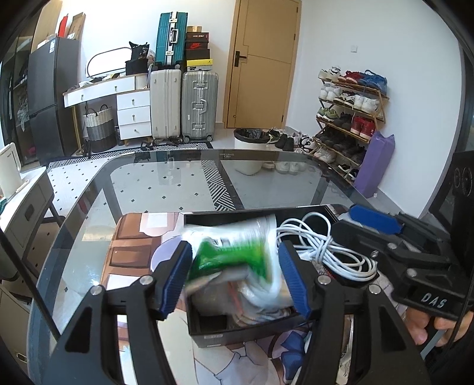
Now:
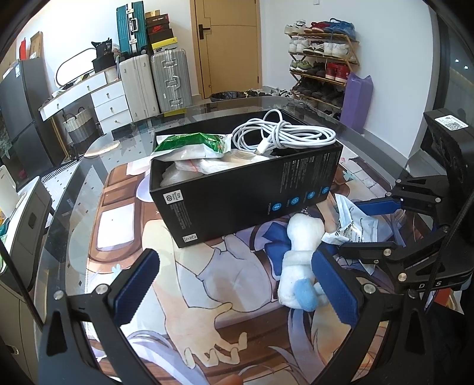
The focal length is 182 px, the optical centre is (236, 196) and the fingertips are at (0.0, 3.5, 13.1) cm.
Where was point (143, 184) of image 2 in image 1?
[159, 254]
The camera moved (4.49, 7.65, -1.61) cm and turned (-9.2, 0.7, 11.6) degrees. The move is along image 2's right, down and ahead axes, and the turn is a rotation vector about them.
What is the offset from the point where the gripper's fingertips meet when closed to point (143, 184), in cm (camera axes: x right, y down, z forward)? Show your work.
Same point in image 1: (159, 254)
Lens distortion: too large to triangulate
Depth ~ 23.9 cm
Right of the camera ~ -13.4 cm
Down from the camera ~ -1.8 cm
Offset = (right, down, depth) - fingertips = (-13.4, -1.8, 23.9) - (0.0, 3.5, 13.1) = (-13.4, -5.3, 10.8) cm
Between the fingers? no
